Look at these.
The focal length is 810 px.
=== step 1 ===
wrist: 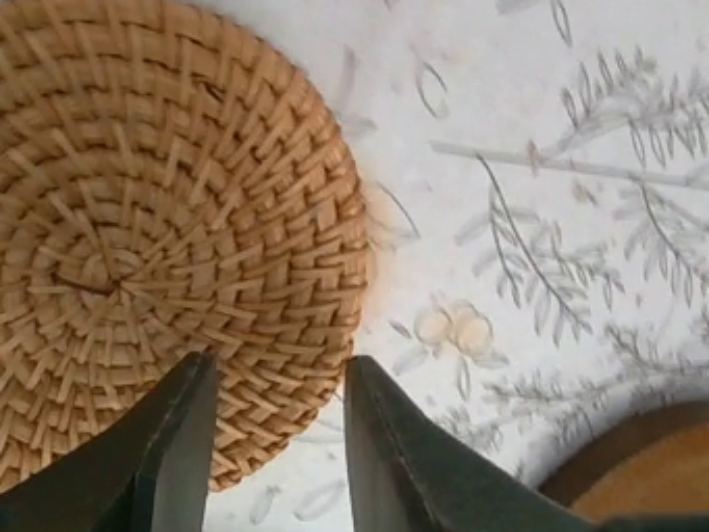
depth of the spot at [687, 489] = 8 inches
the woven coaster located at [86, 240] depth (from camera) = 5 inches
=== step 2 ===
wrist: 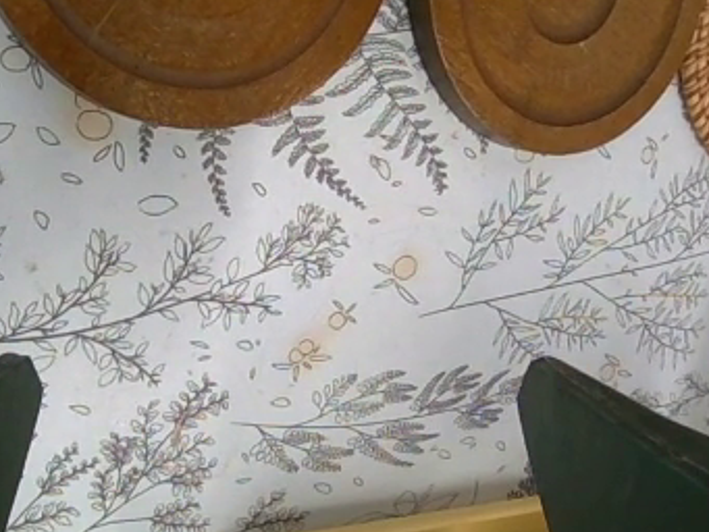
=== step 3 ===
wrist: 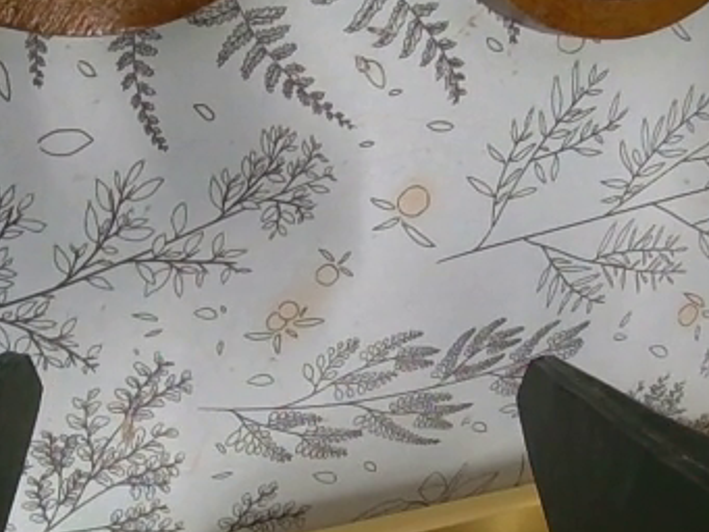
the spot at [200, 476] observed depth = 8 inches
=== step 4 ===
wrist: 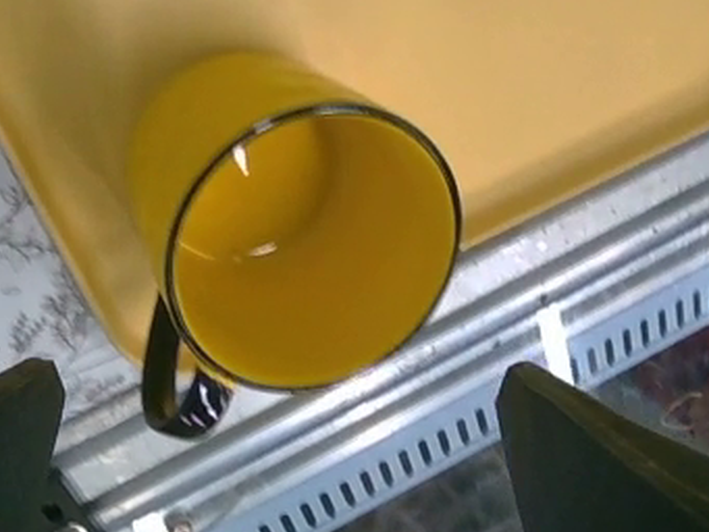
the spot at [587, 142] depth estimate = 14 inches
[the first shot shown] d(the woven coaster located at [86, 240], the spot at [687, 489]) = 6 inches
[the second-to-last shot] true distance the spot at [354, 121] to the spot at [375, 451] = 4 inches
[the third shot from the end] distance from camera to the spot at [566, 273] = 11 inches
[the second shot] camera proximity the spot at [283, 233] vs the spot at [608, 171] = the spot at [283, 233]
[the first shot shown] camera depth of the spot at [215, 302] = 6 inches
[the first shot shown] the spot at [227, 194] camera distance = 5 inches
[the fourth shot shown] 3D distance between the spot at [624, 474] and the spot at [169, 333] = 7 inches
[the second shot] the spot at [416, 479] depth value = 11 inches
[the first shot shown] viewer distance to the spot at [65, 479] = 3 inches
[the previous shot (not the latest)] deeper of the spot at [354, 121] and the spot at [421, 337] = the spot at [421, 337]
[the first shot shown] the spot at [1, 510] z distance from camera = 3 inches
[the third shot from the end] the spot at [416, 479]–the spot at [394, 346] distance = 2 inches
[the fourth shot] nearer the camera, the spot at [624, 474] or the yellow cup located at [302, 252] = the spot at [624, 474]
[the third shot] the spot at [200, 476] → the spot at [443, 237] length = 3 inches
